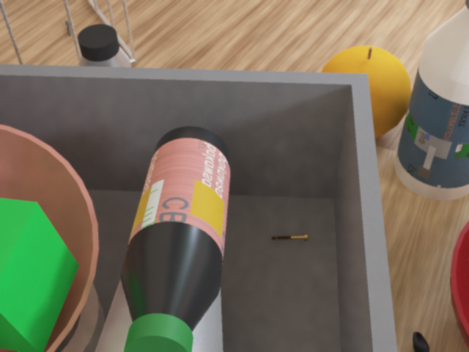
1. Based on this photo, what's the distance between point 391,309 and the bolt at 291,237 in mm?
~170 mm
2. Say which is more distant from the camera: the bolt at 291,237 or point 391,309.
the bolt at 291,237
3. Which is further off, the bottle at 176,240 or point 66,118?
point 66,118
